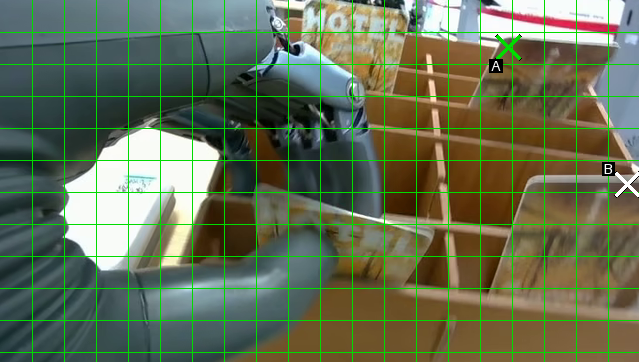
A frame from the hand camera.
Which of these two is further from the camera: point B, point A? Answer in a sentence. Of point B and point A, the more remote from the camera is point A.
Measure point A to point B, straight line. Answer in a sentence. Measured in 3D, the distance from point A to point B is 0.09 m.
